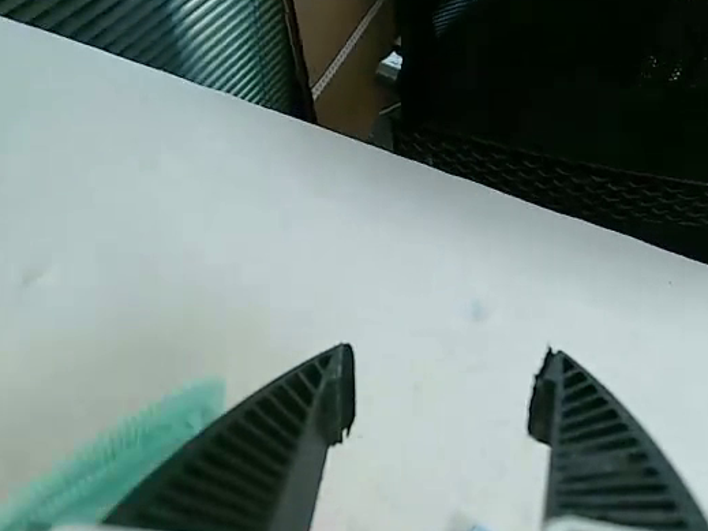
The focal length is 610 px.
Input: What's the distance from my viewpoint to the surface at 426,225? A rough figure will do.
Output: 44 centimetres
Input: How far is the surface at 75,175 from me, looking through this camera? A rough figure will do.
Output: 47 centimetres
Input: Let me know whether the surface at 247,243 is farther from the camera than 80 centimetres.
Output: no
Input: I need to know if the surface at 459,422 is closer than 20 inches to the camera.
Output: yes
